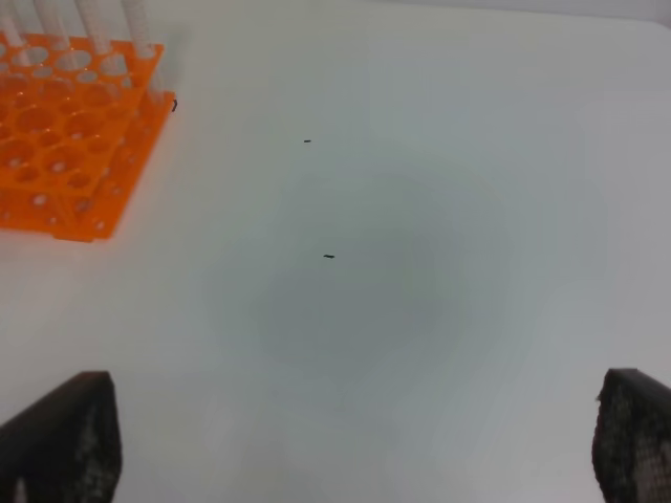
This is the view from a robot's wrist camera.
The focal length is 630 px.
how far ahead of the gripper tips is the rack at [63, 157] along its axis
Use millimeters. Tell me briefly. That'd be 352 millimetres.
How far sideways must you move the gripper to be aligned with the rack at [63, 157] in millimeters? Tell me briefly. Probably 197 millimetres to the left.
